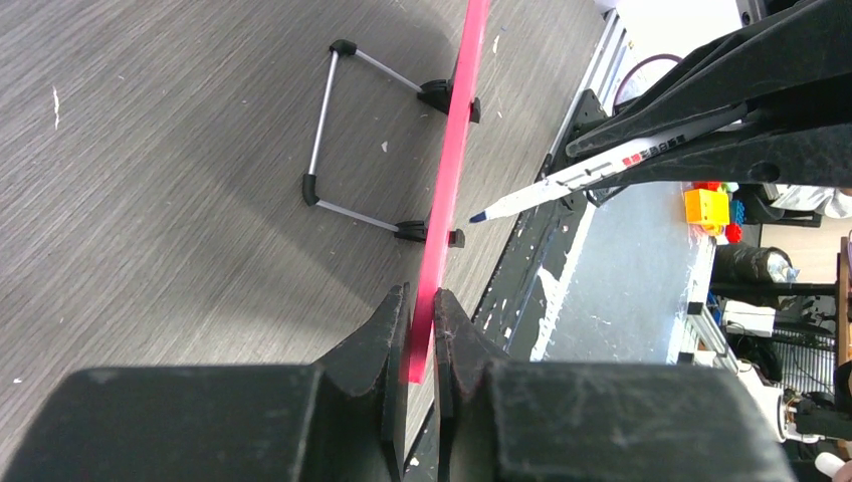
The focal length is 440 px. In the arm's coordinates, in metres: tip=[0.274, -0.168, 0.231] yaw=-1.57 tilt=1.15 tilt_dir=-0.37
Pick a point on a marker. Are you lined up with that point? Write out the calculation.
Marker: at (605, 165)
Where the gripper would land, going straight down: (235, 301)
Offset right in the image ≈ 0.072 m
Offset up in the image ≈ 0.053 m
Image right, in the arm's axes = (cos(yaw), sin(yaw)) = (cos(-1.57), sin(-1.57)) = (0.001, -1.000)
Image up, in the arm's axes = (-sin(yaw), cos(yaw)) = (1.000, 0.001)
Move = offset right * image right + offset up * image up = 0.072 * (0.001, -1.000) + 0.053 * (1.000, 0.001) = (0.053, -0.072) m
New position = tip + move = (0.274, -0.168) + (0.053, -0.072) = (0.327, -0.240) m
Length of the move = sqrt(0.053^2 + (-0.072)^2) = 0.089 m
Lined up (within 0.02 m)? 0.089 >= 0.02, so no
